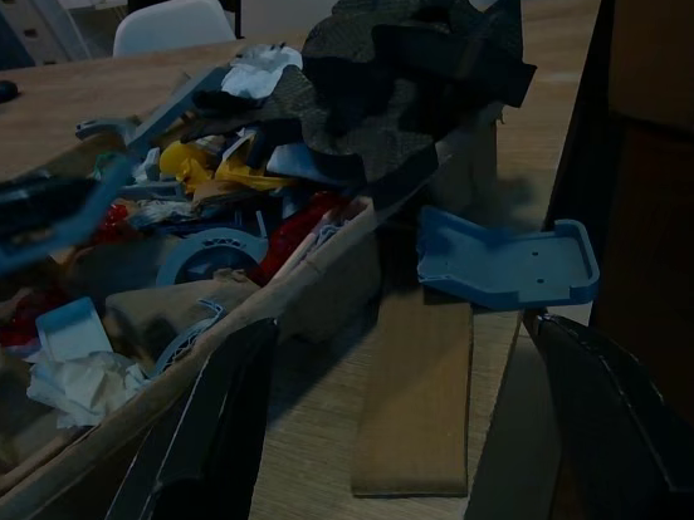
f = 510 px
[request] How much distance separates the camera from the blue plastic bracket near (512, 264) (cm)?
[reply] 22.3cm
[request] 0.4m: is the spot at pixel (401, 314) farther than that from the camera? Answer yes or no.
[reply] No
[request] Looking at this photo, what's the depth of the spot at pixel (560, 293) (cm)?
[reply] 20.5cm
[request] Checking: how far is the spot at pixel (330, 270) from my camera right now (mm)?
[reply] 200mm
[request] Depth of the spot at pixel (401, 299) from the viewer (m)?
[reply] 0.222m
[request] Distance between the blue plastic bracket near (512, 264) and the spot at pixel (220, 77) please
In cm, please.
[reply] 24.8cm
